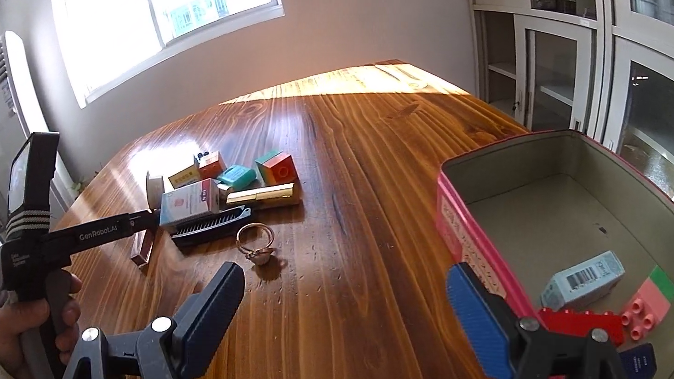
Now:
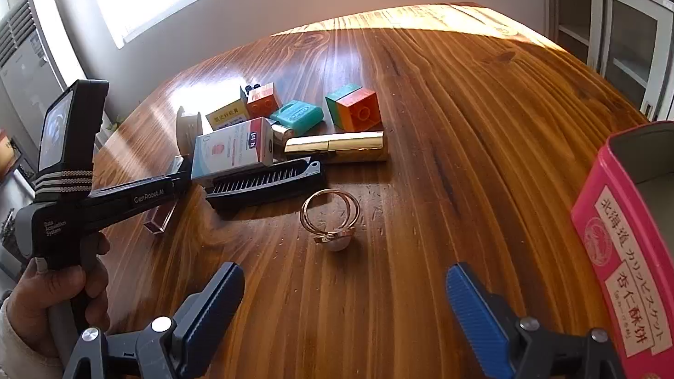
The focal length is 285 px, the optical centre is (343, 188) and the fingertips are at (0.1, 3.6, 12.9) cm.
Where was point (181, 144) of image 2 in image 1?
[150, 201]
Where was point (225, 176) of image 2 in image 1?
[185, 222]
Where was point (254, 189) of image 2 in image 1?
[206, 230]
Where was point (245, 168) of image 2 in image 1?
[199, 215]
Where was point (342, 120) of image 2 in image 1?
[267, 177]
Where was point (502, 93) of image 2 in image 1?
[396, 142]
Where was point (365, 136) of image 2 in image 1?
[281, 188]
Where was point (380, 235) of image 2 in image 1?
[290, 254]
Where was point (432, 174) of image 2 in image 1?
[329, 210]
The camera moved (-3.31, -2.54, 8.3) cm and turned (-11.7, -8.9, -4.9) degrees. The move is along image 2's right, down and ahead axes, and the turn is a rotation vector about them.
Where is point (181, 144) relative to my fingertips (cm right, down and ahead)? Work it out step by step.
Same point in image 1: (150, 201)
Lens distortion: too large to triangulate
Estimated depth ≈ 26.2 cm
Right of the camera ≈ -17.1 cm
Down from the camera ≈ -4.7 cm
Offset = (right, down, depth) - fingertips = (-17.1, -4.7, 26.2) - (0.1, 3.6, 12.9) = (-17.2, -8.3, 13.3) cm
Between the fingers? no
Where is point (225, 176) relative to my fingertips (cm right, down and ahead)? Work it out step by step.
Same point in image 1: (185, 222)
Lens distortion: too large to triangulate
Estimated depth ≈ 22.8 cm
Right of the camera ≈ -10.0 cm
Down from the camera ≈ -1.1 cm
Offset = (right, down, depth) - fingertips = (-10.0, -1.1, 22.8) - (0.1, 3.6, 12.9) = (-10.1, -4.7, 9.9) cm
Between the fingers? no
